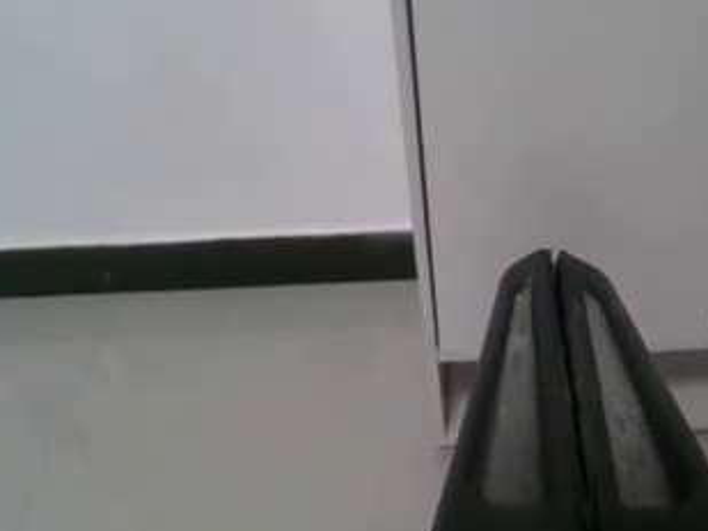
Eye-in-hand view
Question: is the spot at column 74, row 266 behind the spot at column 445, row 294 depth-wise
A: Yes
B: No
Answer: A

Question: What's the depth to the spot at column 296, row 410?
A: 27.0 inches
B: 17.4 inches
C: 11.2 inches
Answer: A

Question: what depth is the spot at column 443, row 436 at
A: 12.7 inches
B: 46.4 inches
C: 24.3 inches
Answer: C

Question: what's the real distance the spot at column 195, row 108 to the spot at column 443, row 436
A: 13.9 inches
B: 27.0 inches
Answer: A

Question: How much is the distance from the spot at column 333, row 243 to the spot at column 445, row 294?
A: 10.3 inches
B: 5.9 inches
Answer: A

